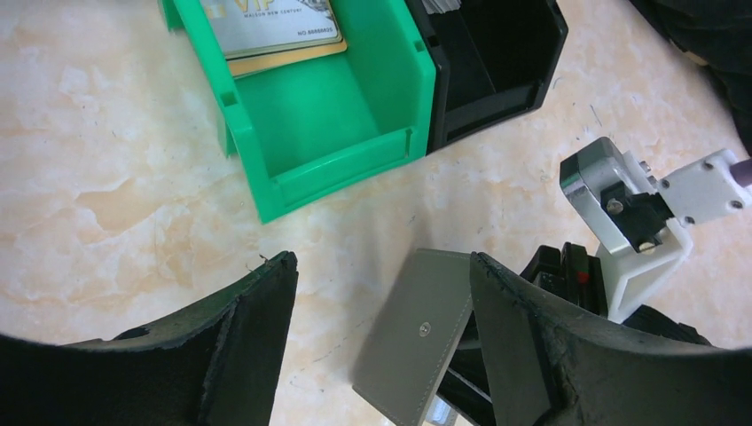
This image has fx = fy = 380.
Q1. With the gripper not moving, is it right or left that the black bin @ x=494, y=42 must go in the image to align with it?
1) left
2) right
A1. 1

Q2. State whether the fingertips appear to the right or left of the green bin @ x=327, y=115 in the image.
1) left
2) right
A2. 2

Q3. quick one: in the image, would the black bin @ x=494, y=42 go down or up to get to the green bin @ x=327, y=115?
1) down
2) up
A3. 1

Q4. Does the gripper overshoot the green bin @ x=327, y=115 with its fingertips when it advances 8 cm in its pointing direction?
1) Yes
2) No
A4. 2

